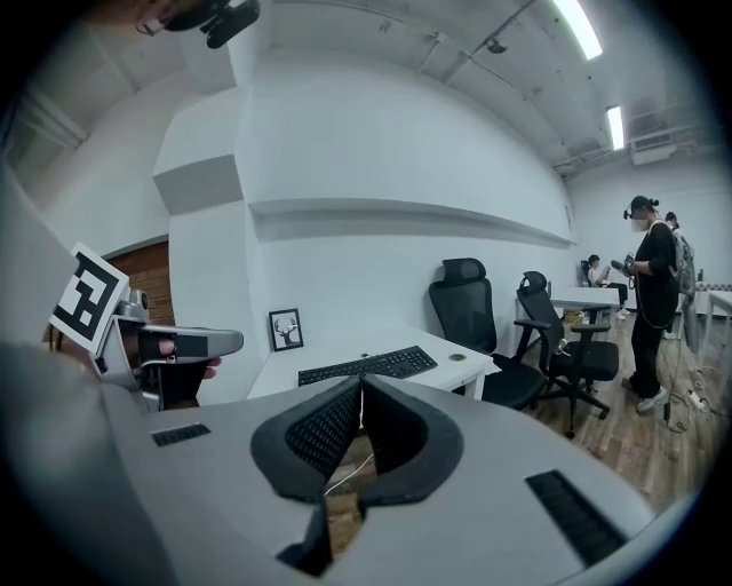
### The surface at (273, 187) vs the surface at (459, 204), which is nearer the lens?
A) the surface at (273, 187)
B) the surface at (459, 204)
A) the surface at (273, 187)

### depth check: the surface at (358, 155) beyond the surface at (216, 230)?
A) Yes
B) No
A) Yes

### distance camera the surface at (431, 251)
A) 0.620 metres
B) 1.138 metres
B) 1.138 metres

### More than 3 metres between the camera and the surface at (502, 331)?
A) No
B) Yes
A) No

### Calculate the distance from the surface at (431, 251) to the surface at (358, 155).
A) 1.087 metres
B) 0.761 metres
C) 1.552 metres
B) 0.761 metres

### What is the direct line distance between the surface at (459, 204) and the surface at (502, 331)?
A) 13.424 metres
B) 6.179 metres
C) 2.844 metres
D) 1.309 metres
D) 1.309 metres

